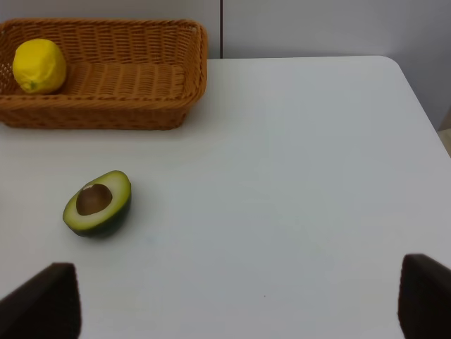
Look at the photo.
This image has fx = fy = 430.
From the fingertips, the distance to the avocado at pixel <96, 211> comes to 33.0 centimeters.
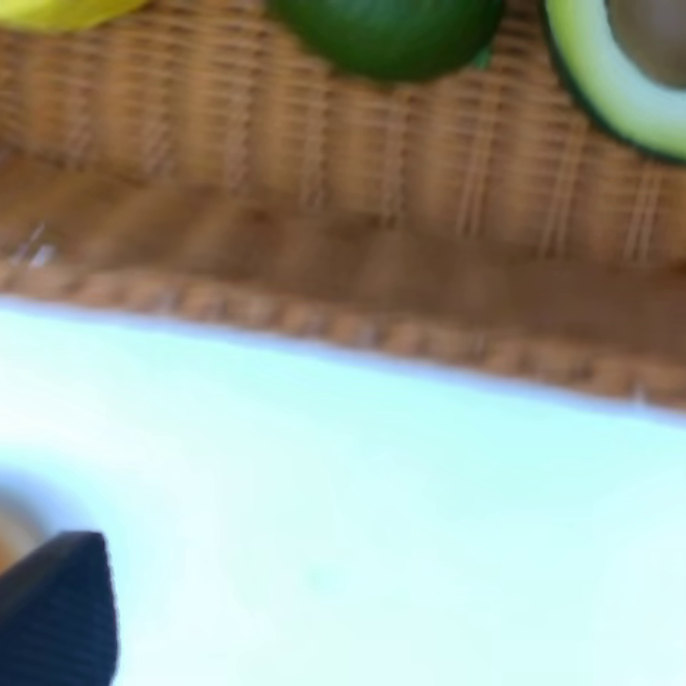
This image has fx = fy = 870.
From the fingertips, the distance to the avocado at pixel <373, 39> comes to 16.1 centimeters.
